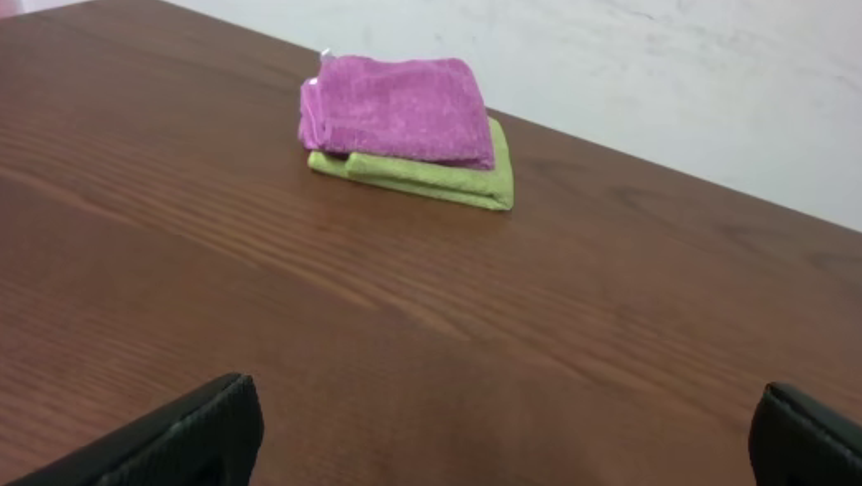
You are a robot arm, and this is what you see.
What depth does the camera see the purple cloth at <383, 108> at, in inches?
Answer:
The purple cloth at <383, 108> sits about 17.3 inches away.
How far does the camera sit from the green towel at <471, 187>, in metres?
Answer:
0.441 metres from the camera.
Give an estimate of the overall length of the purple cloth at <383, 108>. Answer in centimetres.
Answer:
It comes to about 15.4 centimetres.
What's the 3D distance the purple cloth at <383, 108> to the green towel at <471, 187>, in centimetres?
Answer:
Roughly 9.7 centimetres.
